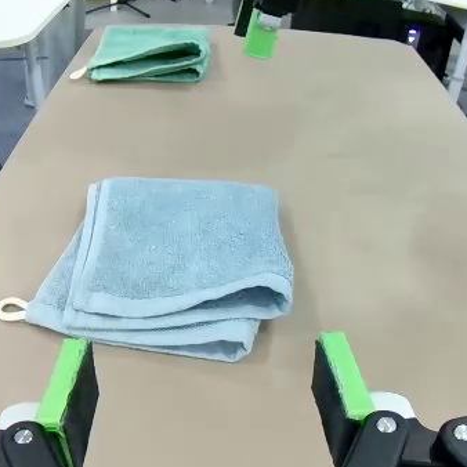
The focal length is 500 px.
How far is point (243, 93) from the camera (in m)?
0.67
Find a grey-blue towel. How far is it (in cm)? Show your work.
Pixel: (174, 263)
Edges: (67, 248), (293, 280)
Size in pixels = √((293 − 67)² + (280 − 248)²) = 228 px
Real size ≈ 19.9 cm
Depth = focal length × real size / size in pixels = 500 × 19.9 / 228 = 43.6 cm
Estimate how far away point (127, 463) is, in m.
0.29
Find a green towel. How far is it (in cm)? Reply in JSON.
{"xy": [152, 54], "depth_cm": 70.3}
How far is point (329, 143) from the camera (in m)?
0.58
